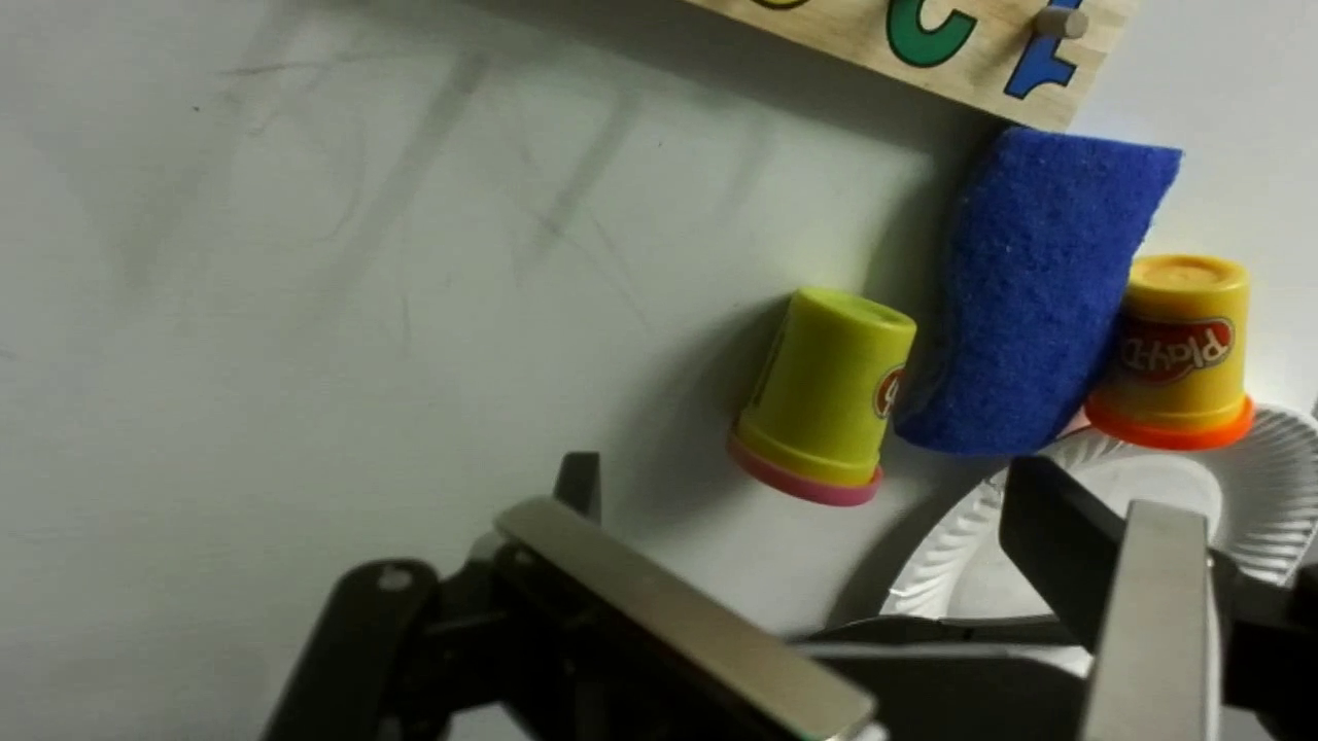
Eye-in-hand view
How far is the blue sponge at (1031, 298) from where the picture was taken? Tell me briefly.
Approximately 23.5 cm.

Find the real distance, not the image one, between the paper plate at (946, 544) and the pink lid at (802, 485). Tell me briefly.
Around 13.0 cm.

At what distance from the camera does the orange lid at (1181, 428) appear? Tell me briefly.
24.9 cm.

